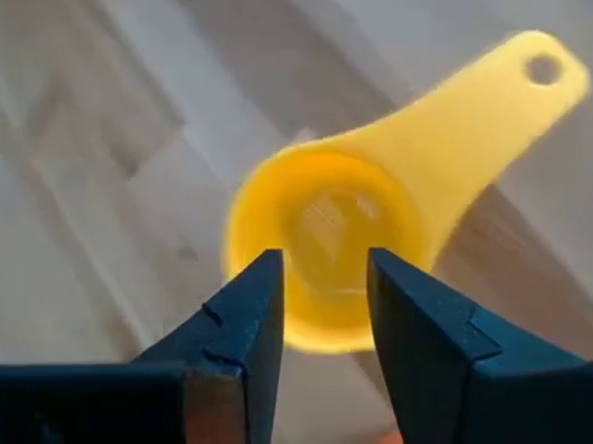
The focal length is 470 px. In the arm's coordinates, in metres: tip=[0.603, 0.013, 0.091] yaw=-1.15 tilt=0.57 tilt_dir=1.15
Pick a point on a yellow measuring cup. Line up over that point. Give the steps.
Yellow measuring cup: pixel (373, 187)
Where the gripper would land: (395, 244)
Offset right in the image: about -0.003 m
Offset up in the image: about 0.022 m
Image right, in the arm's axes = (cos(yaw), sin(yaw)) = (cos(-1.15), sin(-1.15)) = (0.408, -0.913)
Image up, in the arm's axes = (-sin(yaw), cos(yaw)) = (0.913, 0.408)
Move = offset right * image right + offset up * image up = -0.003 * (0.408, -0.913) + 0.022 * (0.913, 0.408) = (0.019, 0.012) m
Target = tip + move = (0.603, 0.013) + (0.019, 0.012) = (0.622, 0.025) m
Distance to move = sqrt(0.019^2 + 0.012^2) = 0.022 m
Lined up to begin with (within 0.02 m)? 0.022 >= 0.02, so no
